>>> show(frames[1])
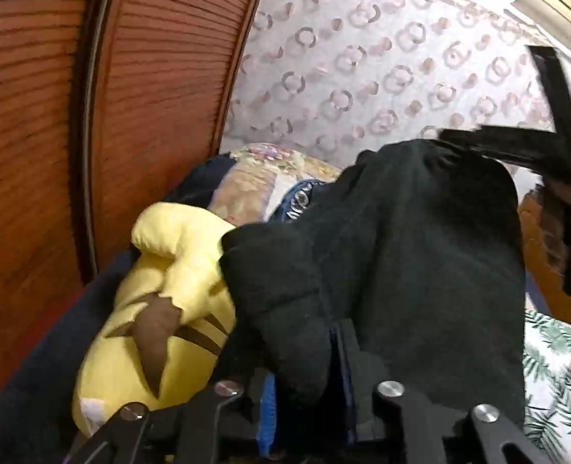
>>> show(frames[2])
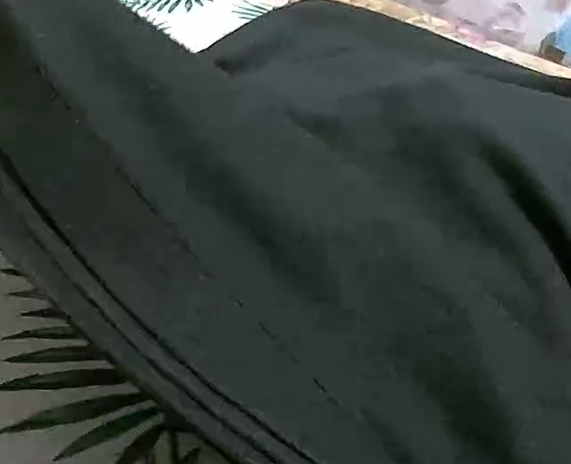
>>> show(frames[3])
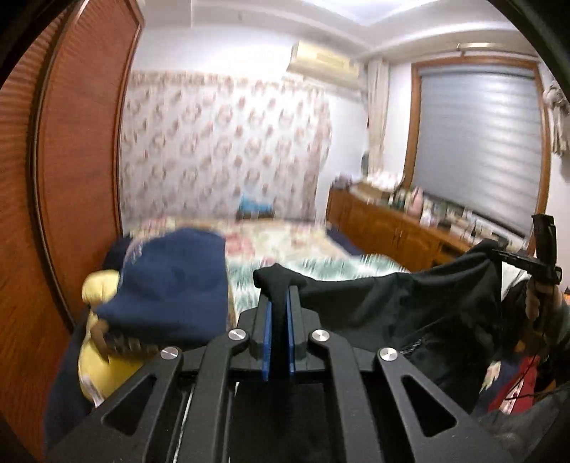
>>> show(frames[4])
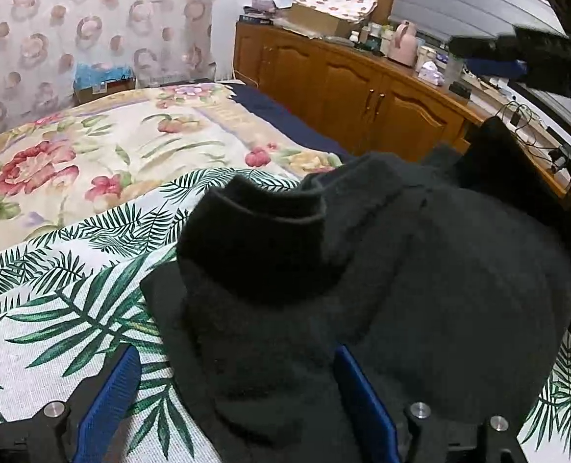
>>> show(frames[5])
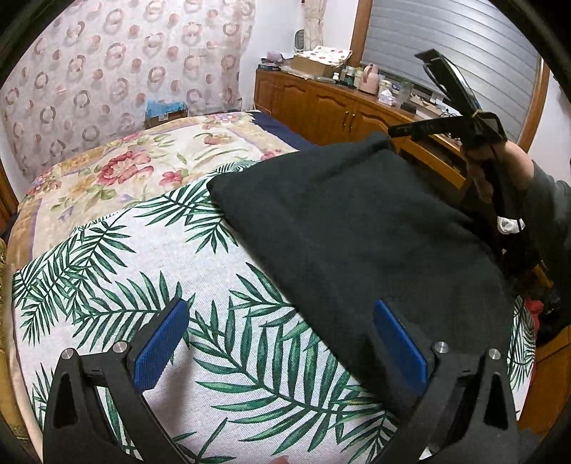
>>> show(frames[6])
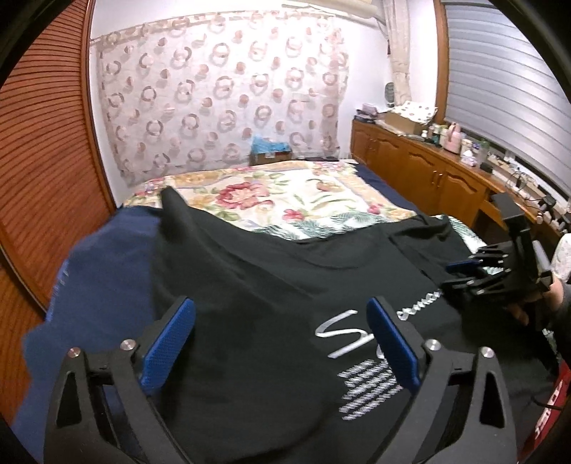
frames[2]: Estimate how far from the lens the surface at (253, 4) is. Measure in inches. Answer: roughly 16.9 in
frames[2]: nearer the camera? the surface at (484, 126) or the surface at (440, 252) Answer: the surface at (440, 252)
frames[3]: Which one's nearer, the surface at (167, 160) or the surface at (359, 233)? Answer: the surface at (167, 160)
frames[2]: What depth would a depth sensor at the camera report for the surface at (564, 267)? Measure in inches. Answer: roughly 6.1 in
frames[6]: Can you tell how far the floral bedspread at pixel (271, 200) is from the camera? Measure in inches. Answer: roughly 38.6 in
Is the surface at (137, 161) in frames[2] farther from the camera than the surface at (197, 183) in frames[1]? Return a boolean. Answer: false
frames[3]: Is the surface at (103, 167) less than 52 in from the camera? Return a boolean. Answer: true
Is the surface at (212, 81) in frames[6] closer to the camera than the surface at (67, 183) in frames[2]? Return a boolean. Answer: false
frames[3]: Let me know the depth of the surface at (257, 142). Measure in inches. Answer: roughly 80.0 in
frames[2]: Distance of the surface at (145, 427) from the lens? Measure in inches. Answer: roughly 5.5 in
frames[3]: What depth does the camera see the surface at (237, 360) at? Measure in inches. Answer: roughly 2.7 in
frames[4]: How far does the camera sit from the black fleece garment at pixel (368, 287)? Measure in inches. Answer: roughly 5.3 in
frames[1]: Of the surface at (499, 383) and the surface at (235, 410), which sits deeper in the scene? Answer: the surface at (499, 383)
